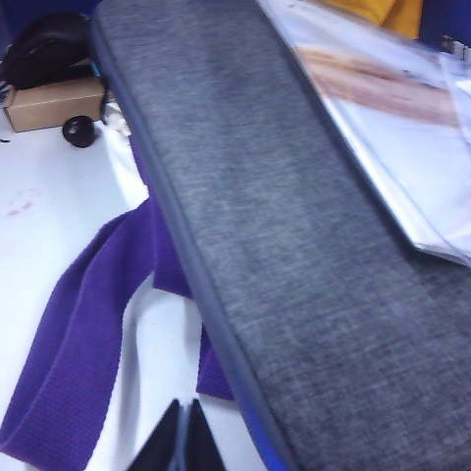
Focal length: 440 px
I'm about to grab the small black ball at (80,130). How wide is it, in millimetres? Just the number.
29
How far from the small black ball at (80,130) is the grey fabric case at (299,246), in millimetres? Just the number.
300
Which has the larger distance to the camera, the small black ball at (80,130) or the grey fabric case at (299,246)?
small black ball
